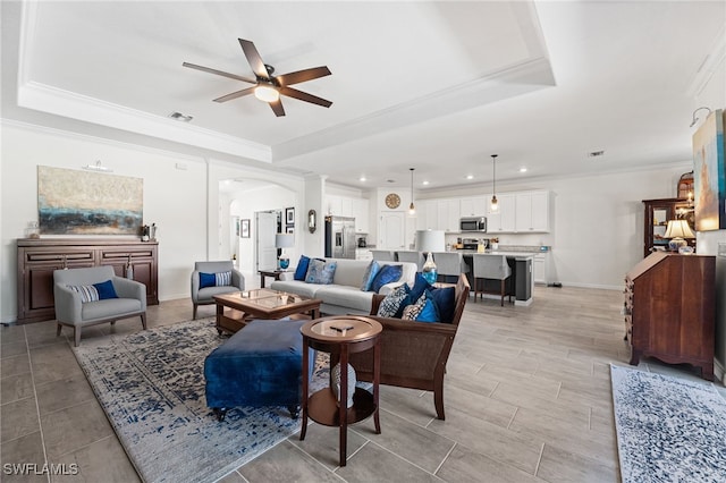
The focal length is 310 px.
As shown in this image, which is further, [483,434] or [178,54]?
[178,54]

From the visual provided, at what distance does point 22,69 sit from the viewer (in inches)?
118

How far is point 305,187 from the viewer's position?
7.79 meters

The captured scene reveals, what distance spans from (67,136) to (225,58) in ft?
10.8

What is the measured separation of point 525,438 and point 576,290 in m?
6.19

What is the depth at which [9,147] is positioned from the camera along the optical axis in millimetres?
4125

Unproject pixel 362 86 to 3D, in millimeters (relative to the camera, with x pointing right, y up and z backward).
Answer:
(-7, 1805, -3615)

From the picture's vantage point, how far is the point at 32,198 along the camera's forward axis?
14.1 ft

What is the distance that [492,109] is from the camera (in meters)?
3.60

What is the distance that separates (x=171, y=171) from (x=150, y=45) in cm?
316

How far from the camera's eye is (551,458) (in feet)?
5.53

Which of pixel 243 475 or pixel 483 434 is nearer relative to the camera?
pixel 243 475

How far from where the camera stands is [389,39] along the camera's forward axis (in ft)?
9.04

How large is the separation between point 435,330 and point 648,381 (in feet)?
6.81

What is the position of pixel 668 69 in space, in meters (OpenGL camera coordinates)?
(2.86, 1.61, -2.90)

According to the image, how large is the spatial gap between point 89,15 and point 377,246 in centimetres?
767

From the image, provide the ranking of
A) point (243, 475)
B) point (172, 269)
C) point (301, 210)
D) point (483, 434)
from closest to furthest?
1. point (243, 475)
2. point (483, 434)
3. point (172, 269)
4. point (301, 210)

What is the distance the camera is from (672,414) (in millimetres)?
2098

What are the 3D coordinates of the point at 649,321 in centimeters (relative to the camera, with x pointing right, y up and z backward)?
(266, -74, -288)

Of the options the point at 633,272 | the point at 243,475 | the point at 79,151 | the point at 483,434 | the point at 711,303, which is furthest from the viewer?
the point at 79,151

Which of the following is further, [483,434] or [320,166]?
[320,166]

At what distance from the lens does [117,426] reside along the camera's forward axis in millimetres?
1896

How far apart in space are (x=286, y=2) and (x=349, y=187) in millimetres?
6970
